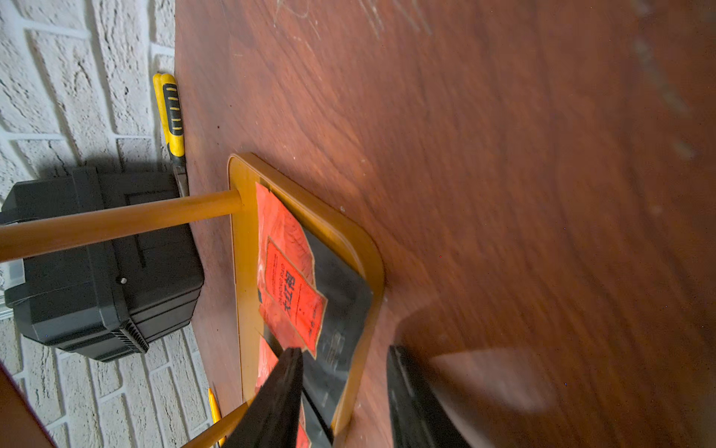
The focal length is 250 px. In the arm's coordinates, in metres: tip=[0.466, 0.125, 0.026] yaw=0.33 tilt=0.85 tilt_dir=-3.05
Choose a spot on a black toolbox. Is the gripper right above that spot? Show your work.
Black toolbox: pixel (105, 296)
Where the gripper would land: (356, 356)
Gap right in the picture: about -0.324 m
Gap up in the picture: about -0.090 m, after correcting for the viewing angle (in raw pixels, the point is above the landing spot)
Picture right, in the arm's axes = (cos(yaw), sin(yaw)) = (cos(0.33), sin(0.33)) = (0.946, 0.324)
Picture up, in the arm's axes = (-sin(yaw), cos(yaw)) = (-0.324, 0.946)
Move = gap right * picture right + gap up * picture up = -0.324 * (0.946, 0.324) + (-0.090) * (-0.324, 0.946) = (-0.277, -0.190) m
New position = tip + move = (0.466, 0.125) + (-0.277, -0.190) = (0.189, -0.065) m
Distance to move = sqrt((-0.277)^2 + (-0.190)^2) = 0.336 m
Lined up (within 0.02 m)? 0.336 >= 0.02, so no
